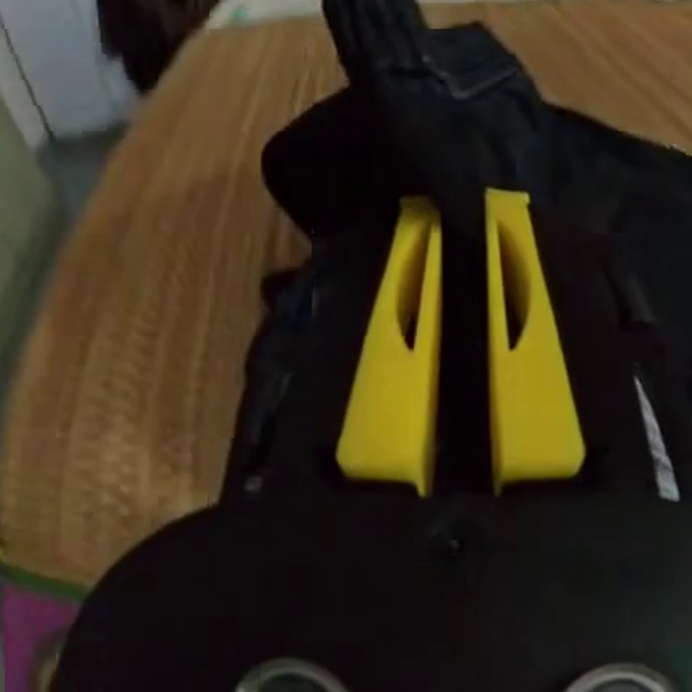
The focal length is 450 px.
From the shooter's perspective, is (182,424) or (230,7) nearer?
(182,424)

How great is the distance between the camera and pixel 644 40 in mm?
593

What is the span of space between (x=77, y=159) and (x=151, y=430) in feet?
7.814

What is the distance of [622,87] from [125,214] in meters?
0.747

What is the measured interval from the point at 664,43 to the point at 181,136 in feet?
2.950

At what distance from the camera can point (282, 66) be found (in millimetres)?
704

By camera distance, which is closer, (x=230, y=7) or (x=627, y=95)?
(x=627, y=95)

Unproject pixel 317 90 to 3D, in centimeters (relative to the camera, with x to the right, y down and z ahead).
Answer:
(-6.2, -38.7, 63.9)

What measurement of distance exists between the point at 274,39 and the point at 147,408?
2.470 ft

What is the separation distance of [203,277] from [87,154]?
7.401ft

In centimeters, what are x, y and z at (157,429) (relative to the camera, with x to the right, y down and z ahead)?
(-16.5, 7.9, 40.1)

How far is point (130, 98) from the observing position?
1986 mm

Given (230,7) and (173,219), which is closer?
(173,219)

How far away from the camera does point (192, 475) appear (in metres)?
0.376

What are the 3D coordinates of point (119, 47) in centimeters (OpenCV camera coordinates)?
(-114.9, -123.7, 171.5)

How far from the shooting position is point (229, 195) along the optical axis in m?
0.536

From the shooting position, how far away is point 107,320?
0.473 meters

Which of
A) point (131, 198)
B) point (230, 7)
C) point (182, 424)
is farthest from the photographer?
point (230, 7)

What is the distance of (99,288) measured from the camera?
49.8 centimetres

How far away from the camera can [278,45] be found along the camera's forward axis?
2.497 ft

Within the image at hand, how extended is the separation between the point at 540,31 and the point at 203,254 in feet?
2.388

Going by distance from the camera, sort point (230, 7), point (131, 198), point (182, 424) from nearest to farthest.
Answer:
point (182, 424) → point (131, 198) → point (230, 7)

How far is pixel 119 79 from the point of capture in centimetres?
188.4
